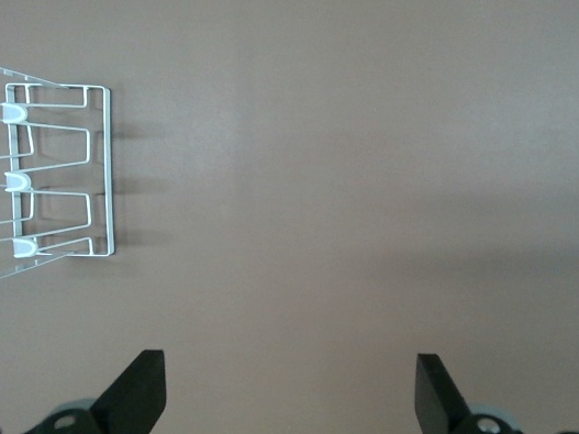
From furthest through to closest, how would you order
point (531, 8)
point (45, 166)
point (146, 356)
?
1. point (45, 166)
2. point (531, 8)
3. point (146, 356)

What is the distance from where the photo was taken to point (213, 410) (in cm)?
62.5

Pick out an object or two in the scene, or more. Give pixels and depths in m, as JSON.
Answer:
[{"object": "rack", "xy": [56, 184], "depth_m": 0.596}]

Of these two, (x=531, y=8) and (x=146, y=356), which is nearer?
(x=146, y=356)

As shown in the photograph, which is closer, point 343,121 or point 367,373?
point 343,121

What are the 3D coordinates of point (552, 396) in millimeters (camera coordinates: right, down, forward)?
(377, 258, 583)

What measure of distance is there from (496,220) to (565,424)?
12.68 inches

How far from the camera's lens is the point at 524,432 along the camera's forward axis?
0.593 m

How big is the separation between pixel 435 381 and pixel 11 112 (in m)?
0.467

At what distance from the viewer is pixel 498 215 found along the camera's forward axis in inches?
21.95

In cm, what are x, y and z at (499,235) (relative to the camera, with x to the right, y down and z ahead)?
(28.6, 2.5, 56.0)

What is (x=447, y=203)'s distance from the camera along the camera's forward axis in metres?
0.561

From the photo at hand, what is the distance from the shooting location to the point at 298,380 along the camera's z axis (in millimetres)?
609

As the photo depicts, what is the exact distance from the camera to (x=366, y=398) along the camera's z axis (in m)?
0.605

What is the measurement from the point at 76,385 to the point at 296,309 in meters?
0.341

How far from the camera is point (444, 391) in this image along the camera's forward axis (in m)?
0.121

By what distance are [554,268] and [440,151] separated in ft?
0.750

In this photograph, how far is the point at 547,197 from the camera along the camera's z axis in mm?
549
